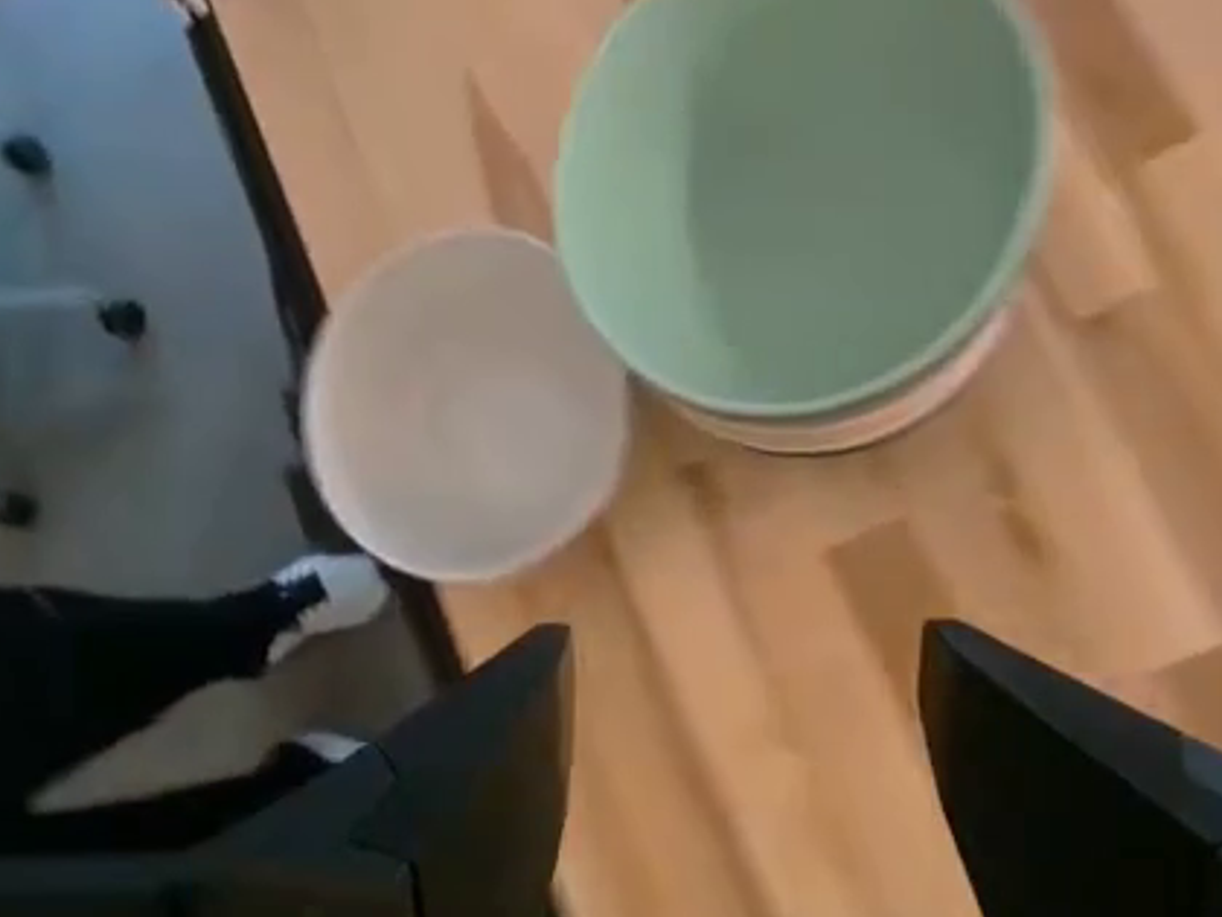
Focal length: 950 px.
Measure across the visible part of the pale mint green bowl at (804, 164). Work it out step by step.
Real size ≈ 14.7 cm
Edges: (557, 196), (1043, 196)
Size in the image = 1043 − 557 = 486 px
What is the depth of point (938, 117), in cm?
30.2
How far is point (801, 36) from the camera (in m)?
0.312
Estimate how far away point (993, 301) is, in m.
0.258
